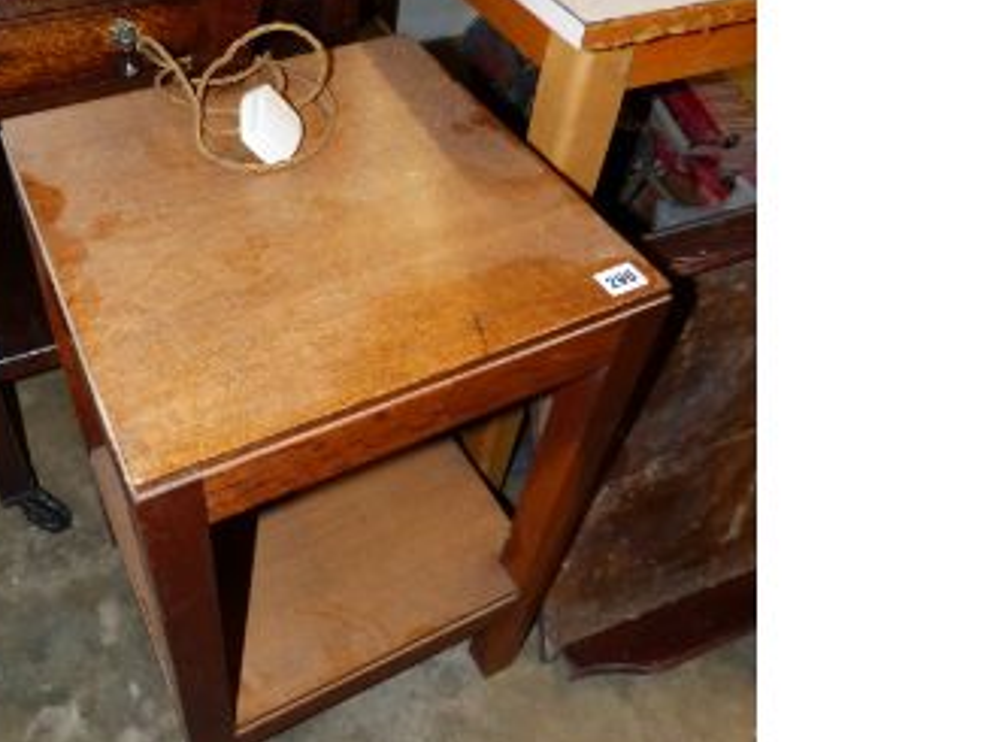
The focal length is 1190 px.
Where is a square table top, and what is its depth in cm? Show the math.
Pixel: (301, 255)
Edge pixels: (52, 280), (634, 249)
Size in pixels = √((634 − 52)² + (280 − 249)²) = 583 px
Actual size ≈ 37.3 cm
Depth = focal length × actual size ÷ size in pixels = 1190 × 37.3 ÷ 583 = 76.1 cm
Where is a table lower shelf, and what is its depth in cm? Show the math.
Pixel: (352, 579)
Edge pixels: (158, 649), (510, 525)
Size in pixels = √((510 − 158)² + (649 − 525)²) = 373 px
Actual size ≈ 31.0 cm
Depth = focal length × actual size ÷ size in pixels = 1190 × 31.0 ÷ 373 = 98.9 cm
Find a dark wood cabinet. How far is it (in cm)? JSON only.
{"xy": [56, 31], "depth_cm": 89.7}
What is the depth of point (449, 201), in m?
0.805
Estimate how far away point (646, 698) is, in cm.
111.5
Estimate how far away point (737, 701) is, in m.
1.113
